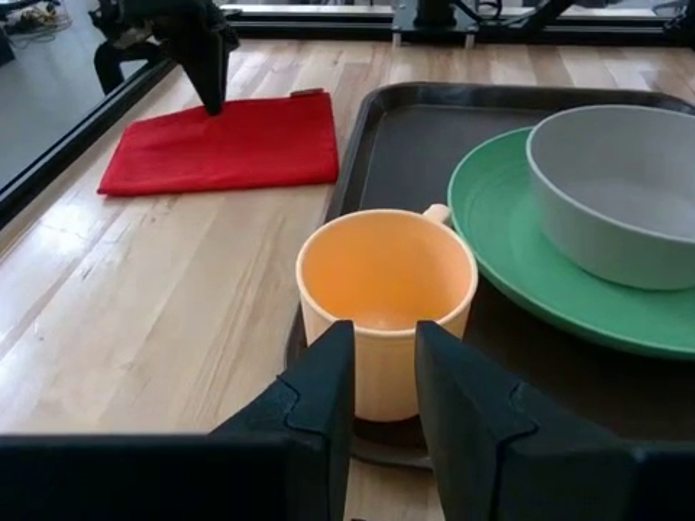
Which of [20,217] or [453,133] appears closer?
[20,217]

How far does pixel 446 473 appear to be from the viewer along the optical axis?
0.088m

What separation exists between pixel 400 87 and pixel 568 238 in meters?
0.311

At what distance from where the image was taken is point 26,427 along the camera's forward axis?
0.268 m

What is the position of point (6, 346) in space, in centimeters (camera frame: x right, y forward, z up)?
(-22.9, 31.1, -5.8)

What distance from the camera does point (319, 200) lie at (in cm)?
42.2

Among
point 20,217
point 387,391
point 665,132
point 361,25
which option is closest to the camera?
point 387,391

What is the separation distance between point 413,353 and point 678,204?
296 millimetres

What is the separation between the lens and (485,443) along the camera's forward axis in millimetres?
70

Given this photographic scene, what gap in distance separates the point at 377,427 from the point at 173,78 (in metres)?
0.571

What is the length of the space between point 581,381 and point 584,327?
0.040 meters

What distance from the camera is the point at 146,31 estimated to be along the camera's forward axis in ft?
1.484

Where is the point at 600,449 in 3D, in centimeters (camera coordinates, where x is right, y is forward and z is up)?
(2.5, 4.5, -1.8)

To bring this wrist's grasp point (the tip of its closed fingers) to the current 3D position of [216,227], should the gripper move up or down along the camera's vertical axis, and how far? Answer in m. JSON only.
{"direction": "up", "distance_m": 0.048}

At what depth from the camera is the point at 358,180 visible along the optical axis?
0.424 meters

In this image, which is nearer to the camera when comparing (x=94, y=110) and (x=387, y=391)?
(x=387, y=391)

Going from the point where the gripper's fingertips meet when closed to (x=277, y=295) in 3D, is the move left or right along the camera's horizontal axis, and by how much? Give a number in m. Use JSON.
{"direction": "left", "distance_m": 0.061}

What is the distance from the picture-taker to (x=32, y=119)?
2.464 meters

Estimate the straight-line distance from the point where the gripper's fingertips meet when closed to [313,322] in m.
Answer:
0.108

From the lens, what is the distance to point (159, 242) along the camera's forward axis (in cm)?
38.6

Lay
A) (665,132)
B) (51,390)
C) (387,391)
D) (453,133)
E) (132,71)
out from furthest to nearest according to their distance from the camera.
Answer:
1. (132,71)
2. (453,133)
3. (665,132)
4. (51,390)
5. (387,391)

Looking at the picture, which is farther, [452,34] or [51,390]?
[452,34]

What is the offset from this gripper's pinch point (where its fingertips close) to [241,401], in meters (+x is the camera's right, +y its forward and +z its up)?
(-0.073, 0.167, -0.063)

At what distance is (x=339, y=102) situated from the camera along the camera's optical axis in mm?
567

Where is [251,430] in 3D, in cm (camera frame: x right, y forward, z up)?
(-1.2, 6.0, -2.2)

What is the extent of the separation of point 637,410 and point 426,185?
24.3 cm

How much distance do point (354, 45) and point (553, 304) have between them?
54.9 centimetres
